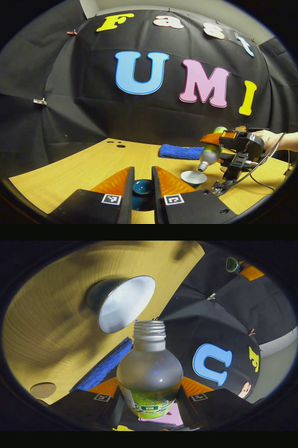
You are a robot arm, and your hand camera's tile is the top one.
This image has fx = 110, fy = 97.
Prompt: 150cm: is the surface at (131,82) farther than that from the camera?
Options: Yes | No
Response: No

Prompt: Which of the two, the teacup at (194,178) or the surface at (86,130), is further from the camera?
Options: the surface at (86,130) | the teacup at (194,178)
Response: the surface at (86,130)

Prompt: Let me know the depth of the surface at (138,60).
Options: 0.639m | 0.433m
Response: 0.639m

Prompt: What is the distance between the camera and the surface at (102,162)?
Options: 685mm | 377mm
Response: 377mm

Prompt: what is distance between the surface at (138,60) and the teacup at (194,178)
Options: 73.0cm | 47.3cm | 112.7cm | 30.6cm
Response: 73.0cm

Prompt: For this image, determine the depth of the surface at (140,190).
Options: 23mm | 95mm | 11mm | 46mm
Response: 95mm

